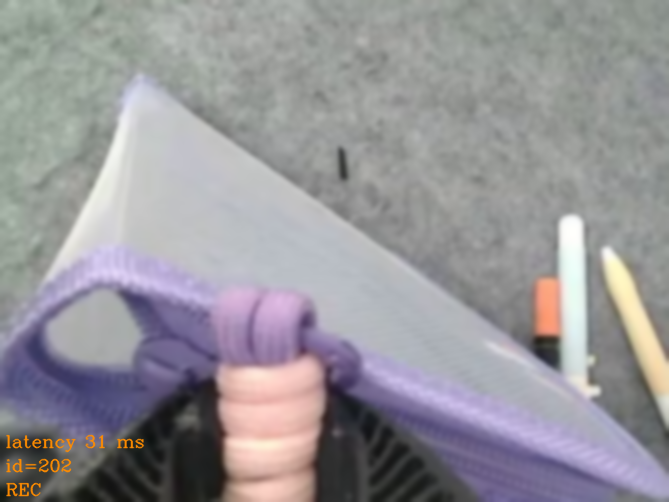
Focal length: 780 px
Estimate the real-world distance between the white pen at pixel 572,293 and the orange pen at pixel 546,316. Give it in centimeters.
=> 1.6 cm
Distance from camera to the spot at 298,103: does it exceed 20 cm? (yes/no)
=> Yes
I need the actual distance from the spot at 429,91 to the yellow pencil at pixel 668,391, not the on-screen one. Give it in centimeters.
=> 16.4 cm
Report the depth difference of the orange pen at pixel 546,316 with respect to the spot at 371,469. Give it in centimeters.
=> 21.7 cm
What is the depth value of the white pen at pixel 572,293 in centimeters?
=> 33.6 cm
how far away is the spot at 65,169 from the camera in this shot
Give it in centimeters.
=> 31.6 cm
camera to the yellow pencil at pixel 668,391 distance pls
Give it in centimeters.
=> 33.2 cm
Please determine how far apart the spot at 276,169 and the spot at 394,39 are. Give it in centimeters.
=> 8.1 cm
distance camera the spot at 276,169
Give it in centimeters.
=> 33.1 cm
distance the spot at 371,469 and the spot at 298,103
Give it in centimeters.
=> 24.3 cm
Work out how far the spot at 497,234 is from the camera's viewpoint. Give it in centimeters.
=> 34.1 cm
